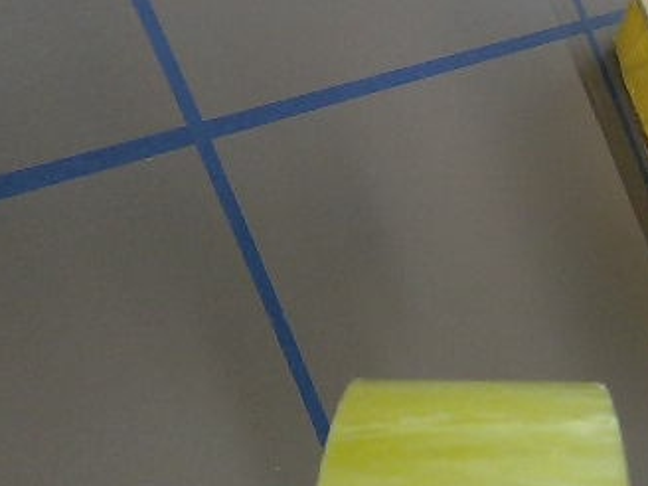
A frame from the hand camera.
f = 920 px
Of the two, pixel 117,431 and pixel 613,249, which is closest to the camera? pixel 117,431
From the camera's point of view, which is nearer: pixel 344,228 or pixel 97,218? pixel 97,218
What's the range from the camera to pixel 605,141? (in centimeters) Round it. ~71 cm
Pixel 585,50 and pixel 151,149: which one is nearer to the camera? pixel 151,149
